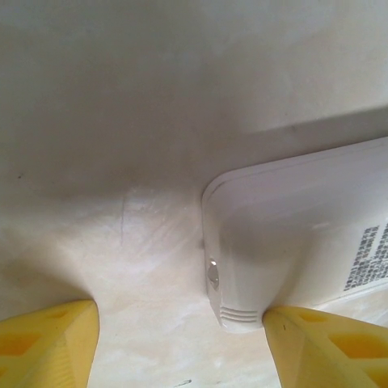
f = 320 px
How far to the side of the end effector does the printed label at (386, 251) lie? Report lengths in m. The arm's lateral step to align the jaws with the printed label at (386, 251) is 0.054 meters to the right.
